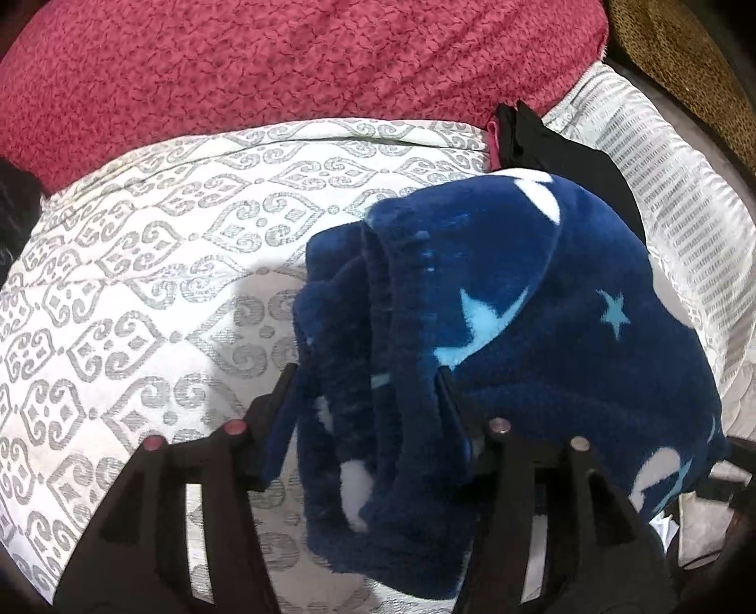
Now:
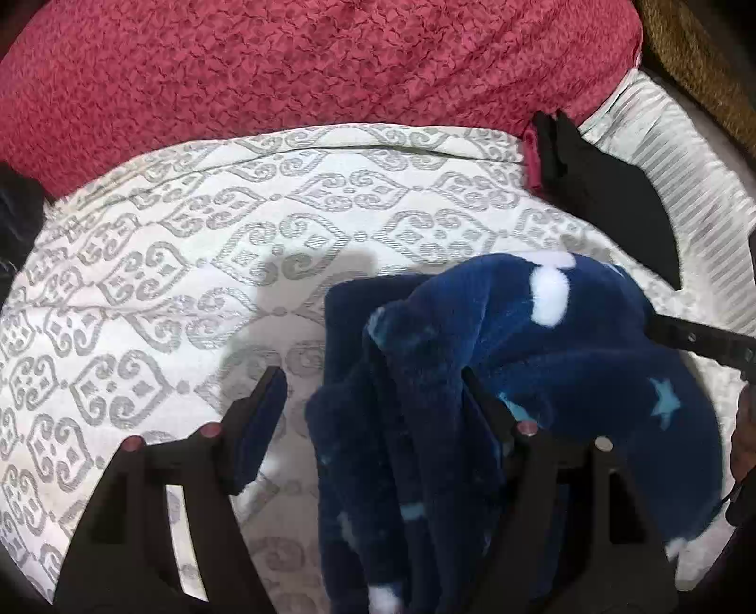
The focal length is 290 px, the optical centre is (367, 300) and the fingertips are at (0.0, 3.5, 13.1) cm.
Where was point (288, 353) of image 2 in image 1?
[270, 301]
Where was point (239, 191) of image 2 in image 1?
[226, 177]
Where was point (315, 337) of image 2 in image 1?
[294, 288]
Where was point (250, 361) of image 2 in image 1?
[237, 310]
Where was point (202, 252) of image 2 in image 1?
[194, 228]
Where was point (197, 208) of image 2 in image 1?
[189, 192]
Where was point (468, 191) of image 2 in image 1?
[430, 173]
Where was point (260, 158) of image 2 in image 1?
[245, 150]
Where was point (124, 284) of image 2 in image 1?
[121, 259]
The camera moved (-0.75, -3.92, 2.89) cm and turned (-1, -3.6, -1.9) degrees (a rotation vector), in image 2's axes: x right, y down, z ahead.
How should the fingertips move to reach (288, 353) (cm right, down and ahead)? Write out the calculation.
In image 1: (270, 301)
Lens distortion: small
Corrected for the turn = (270, 301) rotated by (1, 3.6, 1.9) degrees = (290, 293)
Disparity in y = 293 - 353 = -60 px
Pixels from centre = 293 - 300 = -7 px
Depth = (focal length × move down - pixels from centre × move ahead) / disparity = (290 × (-3.92) - (-7) × 2.89) / (-60) = (-1136.8 - (-20.23)) / (-60) = -1116.57 / (-60) = 18.6 cm
Right of the camera = (x - centre x) × depth / focal length = (288 - 367) × 18.6 / 290 = -5.1 cm
Down from the camera = (y - centre y) × depth / focal length = (353 - 300) × 18.6 / 290 = 3.4 cm
From the fingertips = (right, down, depth) - fingertips = (-5.1, 3.4, 18.6) - (0.0, 3.5, 13.1) = (-5.1, -0.1, 5.5) cm
Would the fingertips close on that exact spot? no
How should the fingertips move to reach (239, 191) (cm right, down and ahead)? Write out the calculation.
In image 1: (226, 177)
Lens distortion: too large to triangulate
Estimated depth ≈ 25.7 cm
Right of the camera ≈ -12.9 cm
Down from the camera ≈ -11.0 cm
From the fingertips = (right, down, depth) - fingertips = (-12.9, -11.0, 25.7) - (0.0, 3.5, 13.1) = (-12.9, -14.5, 12.6) cm
Would the fingertips close on that exact spot? no
